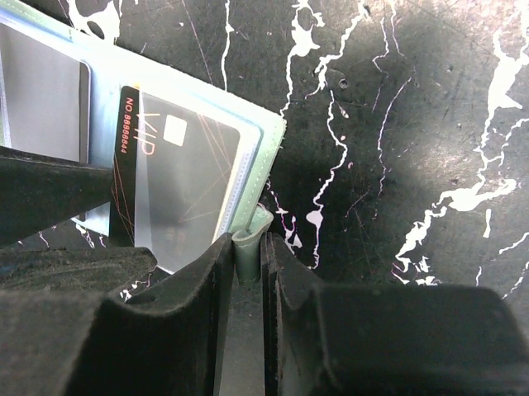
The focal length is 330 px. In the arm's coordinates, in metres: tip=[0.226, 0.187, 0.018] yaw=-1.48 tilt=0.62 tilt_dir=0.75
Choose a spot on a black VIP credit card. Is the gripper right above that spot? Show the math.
Black VIP credit card: pixel (177, 153)
Where the gripper would land: (247, 237)
Error right in the picture ≈ -0.032 m
Error up in the picture ≈ 0.038 m
Picture right, in the arm's axes = (cos(yaw), sin(yaw)) = (cos(-1.48), sin(-1.48)) = (0.091, -0.996)
Picture up, in the arm's axes = (-sin(yaw), cos(yaw)) = (0.996, 0.091)
Move = error right · picture right + error up · picture up = -0.032 · (0.091, -0.996) + 0.038 · (0.996, 0.091) = (0.035, 0.035) m
Target = tip + move = (0.226, 0.187) + (0.035, 0.035) = (0.261, 0.222) m
Distance to move = √(0.035² + 0.035²) = 0.049 m
Lined up (within 0.02 m)? 0.049 ≥ 0.02, so no
